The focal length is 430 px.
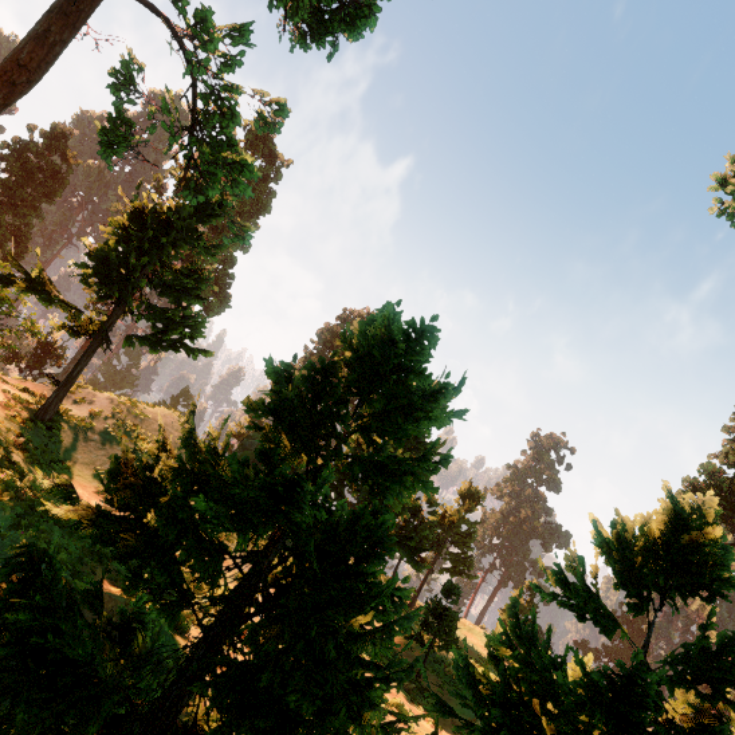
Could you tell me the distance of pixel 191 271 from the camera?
56.5ft

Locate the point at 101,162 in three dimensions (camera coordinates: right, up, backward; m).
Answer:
(-43.68, 33.22, -71.88)

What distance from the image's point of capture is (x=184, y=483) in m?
2.90

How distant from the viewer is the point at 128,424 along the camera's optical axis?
1733cm

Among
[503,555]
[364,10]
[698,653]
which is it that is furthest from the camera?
[503,555]

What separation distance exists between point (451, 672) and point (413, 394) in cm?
1852

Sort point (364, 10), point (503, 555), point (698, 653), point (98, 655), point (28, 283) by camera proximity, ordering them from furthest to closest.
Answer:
point (503, 555) → point (28, 283) → point (364, 10) → point (698, 653) → point (98, 655)

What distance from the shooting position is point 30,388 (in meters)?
17.2

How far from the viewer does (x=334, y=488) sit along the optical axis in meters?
19.9

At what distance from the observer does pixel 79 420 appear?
16116 mm

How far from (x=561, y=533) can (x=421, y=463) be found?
78214mm

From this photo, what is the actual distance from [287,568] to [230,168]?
1020 cm

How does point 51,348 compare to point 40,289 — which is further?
point 51,348

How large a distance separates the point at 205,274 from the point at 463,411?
630 inches

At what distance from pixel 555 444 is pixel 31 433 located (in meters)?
76.8

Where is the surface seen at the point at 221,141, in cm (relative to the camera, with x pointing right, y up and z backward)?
(-380, 584, -1149)

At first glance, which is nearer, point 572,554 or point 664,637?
point 572,554

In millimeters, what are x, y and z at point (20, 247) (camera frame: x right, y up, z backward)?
(-32148, 10965, -40166)

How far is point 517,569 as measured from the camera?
221ft

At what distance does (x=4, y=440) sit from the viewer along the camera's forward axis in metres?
12.4

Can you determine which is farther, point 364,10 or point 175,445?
point 175,445

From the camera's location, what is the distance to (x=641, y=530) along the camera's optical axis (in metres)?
3.64

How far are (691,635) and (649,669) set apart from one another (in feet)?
327
